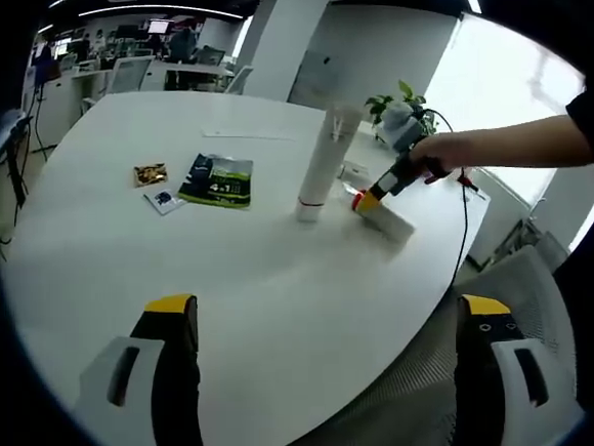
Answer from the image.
> Packing a shelf left to right in the order shown in the photo, does the green packet at (218, 180) go in after or before the tall white tube?
before
> If the robot pushed the green packet at (218, 180) sideways toward the tall white tube, would it push to the left or right, as seen by the camera?
right
